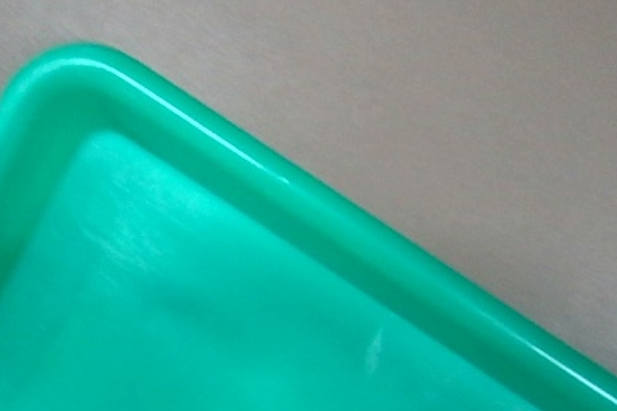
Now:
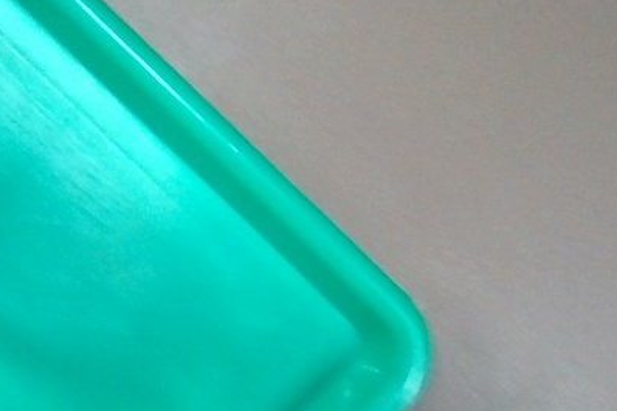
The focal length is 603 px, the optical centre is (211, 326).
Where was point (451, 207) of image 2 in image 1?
out of view
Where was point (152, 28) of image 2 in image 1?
[531, 300]
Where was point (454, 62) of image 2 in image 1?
out of view
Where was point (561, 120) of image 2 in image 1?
out of view
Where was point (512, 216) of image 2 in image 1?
out of view
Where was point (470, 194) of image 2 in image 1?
out of view
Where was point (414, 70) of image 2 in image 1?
out of view
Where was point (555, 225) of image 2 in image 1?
out of view
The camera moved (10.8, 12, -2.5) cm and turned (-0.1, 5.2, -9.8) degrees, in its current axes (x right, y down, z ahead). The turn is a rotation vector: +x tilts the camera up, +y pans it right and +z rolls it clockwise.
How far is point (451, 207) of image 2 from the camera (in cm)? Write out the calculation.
Same point in image 1: out of view, so can't triangulate
Depth by eye ≈ 23.0 cm
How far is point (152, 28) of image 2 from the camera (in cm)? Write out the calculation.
Same point in image 1: (531, 300)
Lens distortion: small
Corrected for the turn = (531, 300) rotated by (0.1, -5.2, 9.8) degrees = (464, 348)
Disparity in y = 348 - 28 = 320 px
Pixels from centre = 348 - 326 = 22 px
Depth = (focal length * move down - pixels from centre * move ahead) / disparity = (603 * 12 - 22 * (-2.5)) / 320 = (7236 - (-55)) / 320 = 7291 / 320 = 22.8 cm
